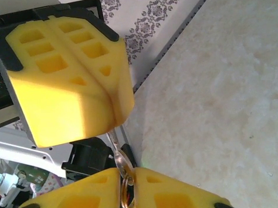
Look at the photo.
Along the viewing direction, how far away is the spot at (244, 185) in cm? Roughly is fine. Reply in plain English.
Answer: The z-distance from the camera to the spot at (244, 185) is 31 cm.
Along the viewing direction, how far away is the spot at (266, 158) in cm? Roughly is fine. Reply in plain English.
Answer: The z-distance from the camera to the spot at (266, 158) is 31 cm.
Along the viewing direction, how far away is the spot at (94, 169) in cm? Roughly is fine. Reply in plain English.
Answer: The z-distance from the camera to the spot at (94, 169) is 42 cm.
